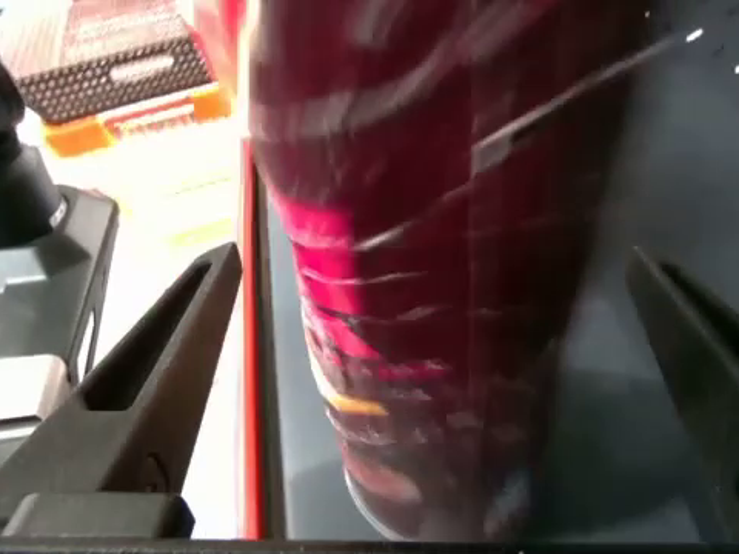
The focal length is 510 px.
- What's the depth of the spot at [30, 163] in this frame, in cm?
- about 39.5 centimeters
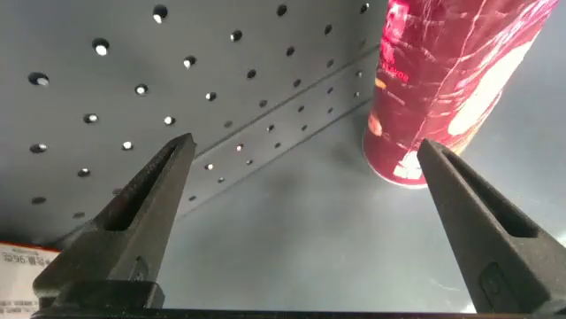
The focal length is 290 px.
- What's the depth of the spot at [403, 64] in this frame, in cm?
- about 14.4 centimeters
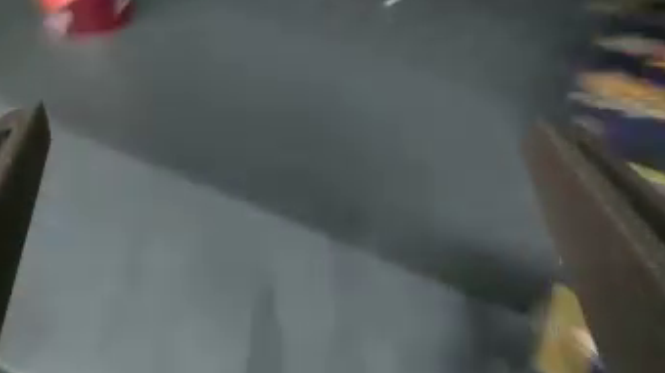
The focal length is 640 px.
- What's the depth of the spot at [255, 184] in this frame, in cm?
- about 37.3 centimeters
